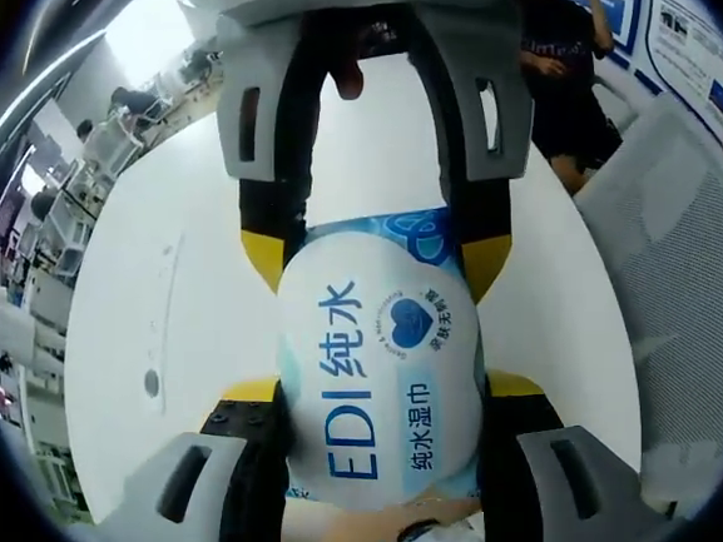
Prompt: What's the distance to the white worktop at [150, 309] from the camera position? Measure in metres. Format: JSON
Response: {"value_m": 0.31}

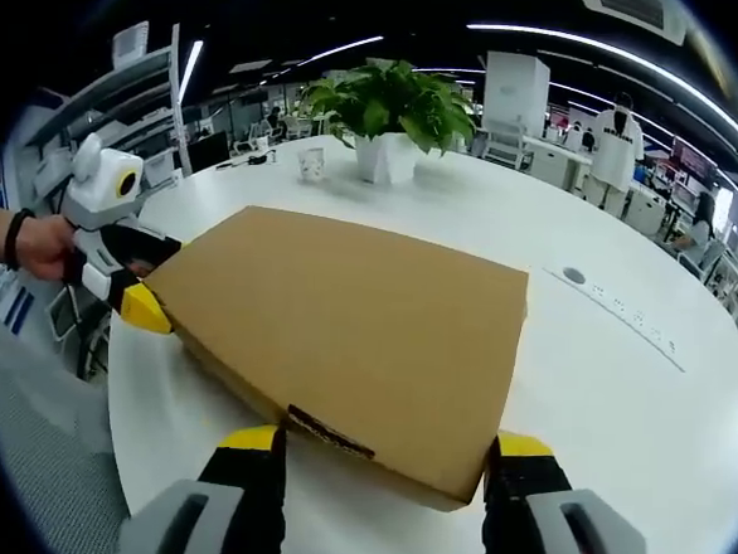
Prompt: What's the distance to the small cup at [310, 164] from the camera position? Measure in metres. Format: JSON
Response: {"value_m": 0.62}

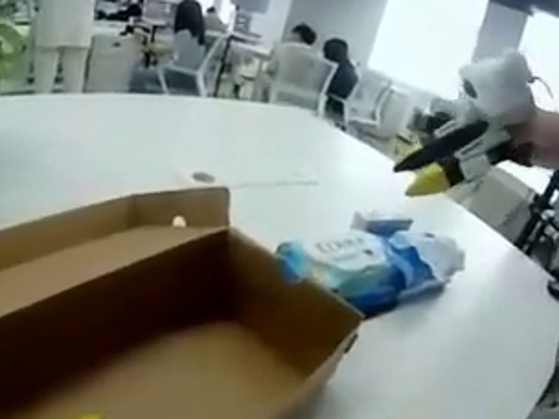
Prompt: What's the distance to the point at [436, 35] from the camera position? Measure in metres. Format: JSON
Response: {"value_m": 5.17}

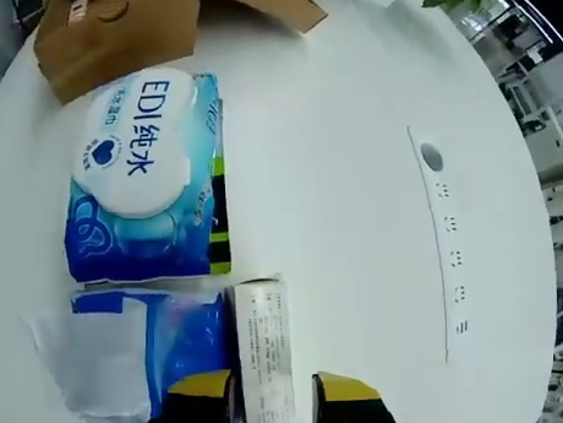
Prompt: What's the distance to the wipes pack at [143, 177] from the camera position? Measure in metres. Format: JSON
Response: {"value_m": 0.12}

